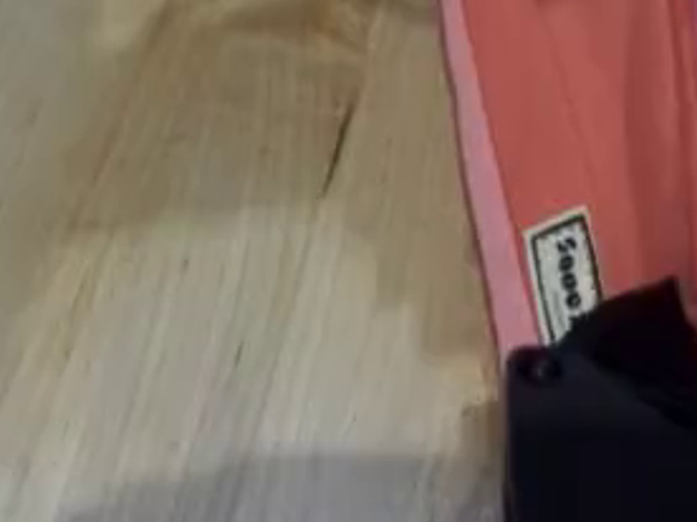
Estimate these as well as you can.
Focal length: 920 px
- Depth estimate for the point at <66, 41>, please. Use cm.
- 30.8cm
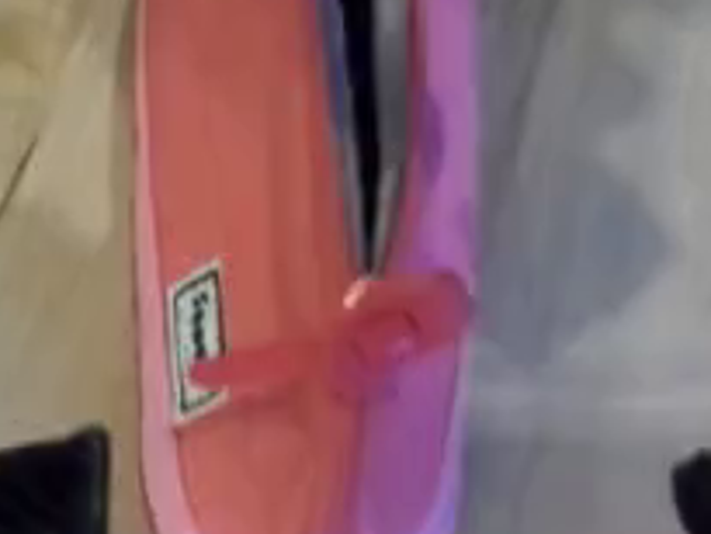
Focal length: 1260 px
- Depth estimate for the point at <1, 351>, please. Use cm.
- 33.6cm
